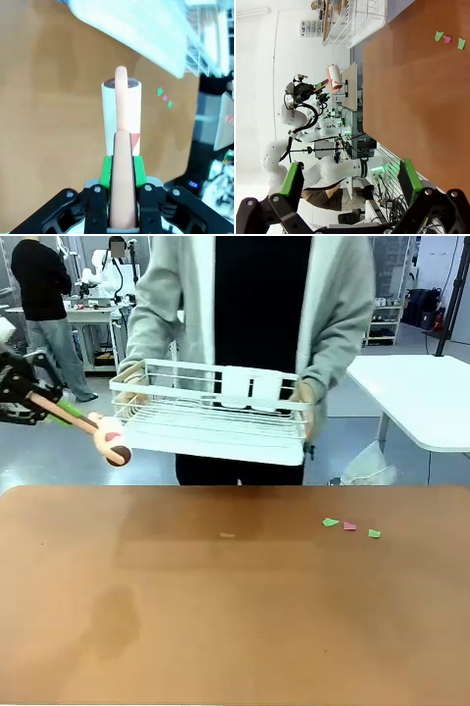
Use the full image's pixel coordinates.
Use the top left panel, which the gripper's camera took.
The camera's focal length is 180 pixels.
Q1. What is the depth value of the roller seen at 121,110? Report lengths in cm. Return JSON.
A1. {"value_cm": 14.6}

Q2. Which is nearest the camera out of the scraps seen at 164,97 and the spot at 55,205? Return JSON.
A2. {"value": "spot at 55,205"}

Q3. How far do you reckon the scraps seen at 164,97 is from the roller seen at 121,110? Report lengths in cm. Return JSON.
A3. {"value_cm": 58.0}

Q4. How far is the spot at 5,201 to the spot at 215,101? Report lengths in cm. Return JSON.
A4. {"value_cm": 370.5}

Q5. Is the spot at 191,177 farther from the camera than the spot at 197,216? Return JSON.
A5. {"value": true}

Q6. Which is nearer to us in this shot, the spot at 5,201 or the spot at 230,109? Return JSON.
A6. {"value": "spot at 5,201"}

